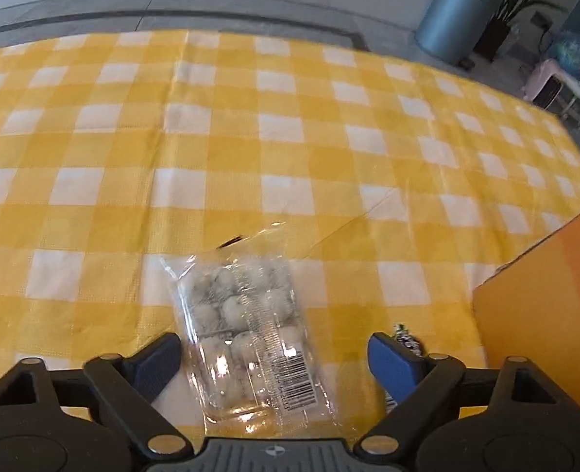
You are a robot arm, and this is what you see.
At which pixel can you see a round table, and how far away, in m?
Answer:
No round table in this image.
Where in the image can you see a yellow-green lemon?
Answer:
No yellow-green lemon visible.
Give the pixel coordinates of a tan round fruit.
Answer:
Tan round fruit not found.
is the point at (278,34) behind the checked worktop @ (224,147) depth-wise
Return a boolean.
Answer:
True
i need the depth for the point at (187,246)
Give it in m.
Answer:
About 0.174 m.
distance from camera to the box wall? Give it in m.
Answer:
About 0.131 m.
